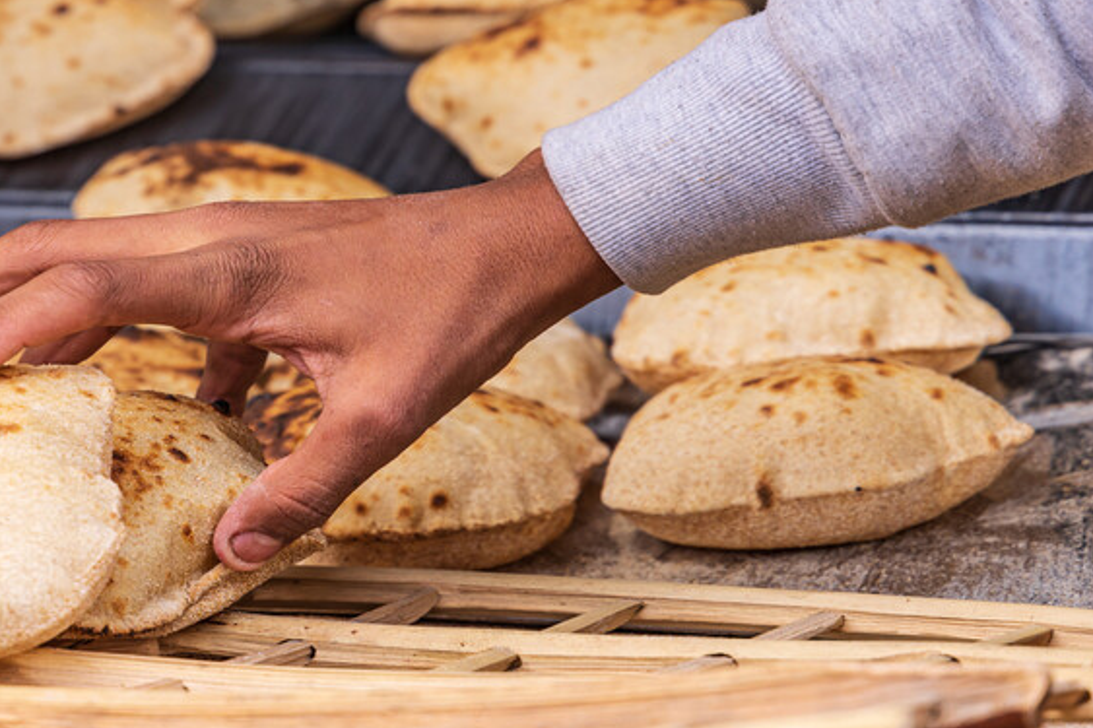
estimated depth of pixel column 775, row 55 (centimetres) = 83.0
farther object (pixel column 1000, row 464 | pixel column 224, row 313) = pixel column 1000, row 464
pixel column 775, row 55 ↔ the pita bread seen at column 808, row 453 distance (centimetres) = 18.3
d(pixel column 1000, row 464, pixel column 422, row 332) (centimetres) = 25.5
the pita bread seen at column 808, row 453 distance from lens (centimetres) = 97.6
